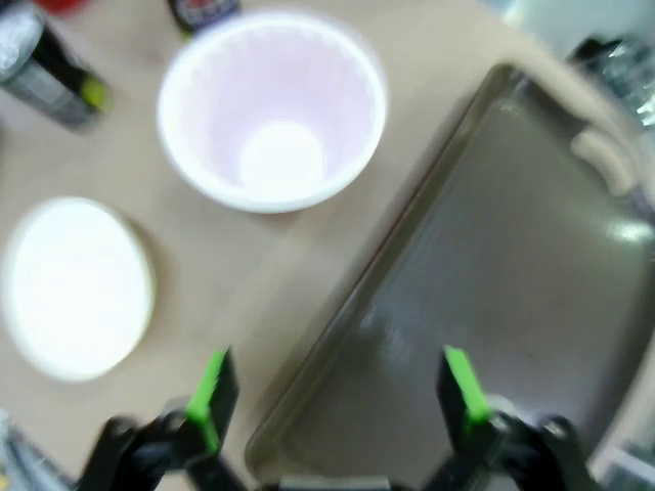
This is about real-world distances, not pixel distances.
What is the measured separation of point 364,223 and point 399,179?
0.135 feet

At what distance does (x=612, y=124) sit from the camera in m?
0.280

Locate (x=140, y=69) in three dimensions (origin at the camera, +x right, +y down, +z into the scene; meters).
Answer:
(-0.152, -0.149, 0.248)

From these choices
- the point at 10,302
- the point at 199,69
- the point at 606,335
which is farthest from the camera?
the point at 606,335

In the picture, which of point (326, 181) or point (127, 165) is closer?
point (326, 181)

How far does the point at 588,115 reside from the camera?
277mm

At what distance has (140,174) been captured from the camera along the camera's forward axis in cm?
24.4

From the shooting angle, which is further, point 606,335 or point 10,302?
point 606,335

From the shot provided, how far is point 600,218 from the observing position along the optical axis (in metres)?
0.271

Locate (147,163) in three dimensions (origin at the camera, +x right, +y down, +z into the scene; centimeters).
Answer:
(-13.2, -6.6, 24.5)

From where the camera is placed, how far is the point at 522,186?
265 mm

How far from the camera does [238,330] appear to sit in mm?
244

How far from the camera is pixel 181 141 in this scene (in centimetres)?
14.8

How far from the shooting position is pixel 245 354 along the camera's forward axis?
0.244 meters

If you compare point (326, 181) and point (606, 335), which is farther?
point (606, 335)

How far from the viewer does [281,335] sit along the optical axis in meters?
0.246

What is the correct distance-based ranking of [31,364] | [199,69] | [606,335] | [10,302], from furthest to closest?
[606,335], [31,364], [10,302], [199,69]

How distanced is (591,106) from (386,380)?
1.049 ft

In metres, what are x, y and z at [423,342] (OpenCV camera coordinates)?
(0.067, 0.063, 0.252)

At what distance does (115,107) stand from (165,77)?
4.7 centimetres

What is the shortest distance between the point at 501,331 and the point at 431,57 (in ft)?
0.738

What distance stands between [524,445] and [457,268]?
7.29 inches

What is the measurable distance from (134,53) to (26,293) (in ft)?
0.677
